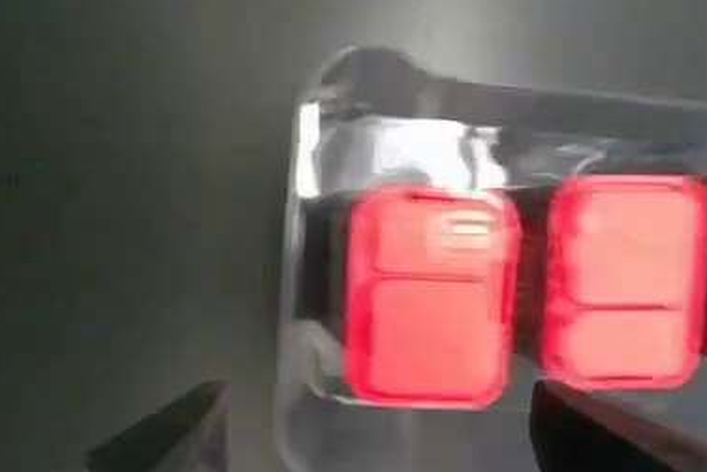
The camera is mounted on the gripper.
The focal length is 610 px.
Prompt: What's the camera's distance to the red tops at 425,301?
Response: Close to 0.177 meters.

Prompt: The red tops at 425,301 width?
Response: Roughly 0.050 meters.

